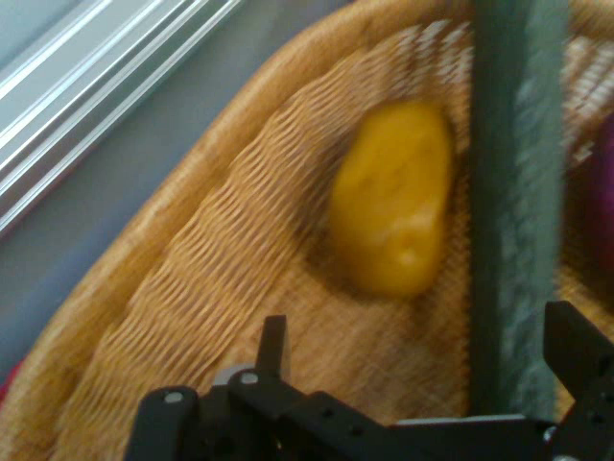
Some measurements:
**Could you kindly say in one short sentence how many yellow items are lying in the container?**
There is one yellow item.

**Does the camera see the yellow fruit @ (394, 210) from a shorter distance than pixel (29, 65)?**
Yes.

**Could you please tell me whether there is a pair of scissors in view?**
No, there isn't.

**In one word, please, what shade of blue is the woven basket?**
Tan

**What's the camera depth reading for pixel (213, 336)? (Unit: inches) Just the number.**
10.3

